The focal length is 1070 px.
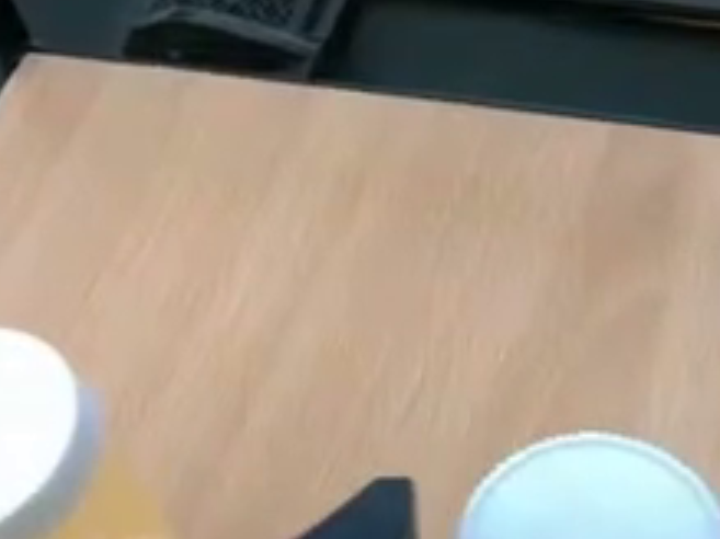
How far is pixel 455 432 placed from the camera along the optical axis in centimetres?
17.5

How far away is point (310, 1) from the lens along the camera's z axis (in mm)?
450

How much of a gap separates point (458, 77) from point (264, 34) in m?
0.078

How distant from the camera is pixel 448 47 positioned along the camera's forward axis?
1.479 ft

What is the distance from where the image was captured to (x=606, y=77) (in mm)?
426

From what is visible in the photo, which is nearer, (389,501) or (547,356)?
(389,501)

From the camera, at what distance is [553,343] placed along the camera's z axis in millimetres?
183

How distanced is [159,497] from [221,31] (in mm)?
278

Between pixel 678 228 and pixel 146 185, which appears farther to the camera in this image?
pixel 146 185

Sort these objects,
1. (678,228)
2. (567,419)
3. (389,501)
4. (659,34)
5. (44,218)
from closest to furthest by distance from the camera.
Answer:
1. (389,501)
2. (567,419)
3. (678,228)
4. (44,218)
5. (659,34)

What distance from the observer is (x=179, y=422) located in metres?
0.186

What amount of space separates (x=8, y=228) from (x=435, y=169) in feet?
0.279

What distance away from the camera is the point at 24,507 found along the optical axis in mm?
110

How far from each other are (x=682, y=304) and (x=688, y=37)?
0.918 feet

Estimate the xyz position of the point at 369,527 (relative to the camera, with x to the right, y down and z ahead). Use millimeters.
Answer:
(1, 23, 93)

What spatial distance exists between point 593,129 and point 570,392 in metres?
0.061

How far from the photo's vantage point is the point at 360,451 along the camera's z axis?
0.577 ft

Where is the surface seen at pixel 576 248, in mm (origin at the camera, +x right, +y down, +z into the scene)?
(40, -4, 194)

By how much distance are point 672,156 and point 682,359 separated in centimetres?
4.7

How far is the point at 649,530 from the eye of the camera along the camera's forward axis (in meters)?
0.098

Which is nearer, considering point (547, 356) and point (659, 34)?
point (547, 356)

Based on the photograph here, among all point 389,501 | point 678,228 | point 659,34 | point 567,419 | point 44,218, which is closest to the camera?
point 389,501

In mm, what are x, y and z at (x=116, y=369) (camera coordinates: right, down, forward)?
(-43, 18, 195)
